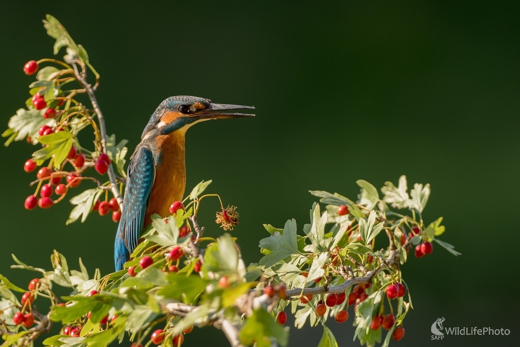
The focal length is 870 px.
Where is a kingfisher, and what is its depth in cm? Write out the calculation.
Location: (162, 166)
Edges: (115, 269), (198, 97)
Size in pixels = √((198 - 115)² + (269 - 97)²) = 191 px
Real size ≈ 12.0 cm
Distance = focal length · real size / size in pixels = 870 · 12.0 / 191 = 54.7 cm
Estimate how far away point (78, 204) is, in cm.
49.3
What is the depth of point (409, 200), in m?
0.457
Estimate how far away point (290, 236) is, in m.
0.410
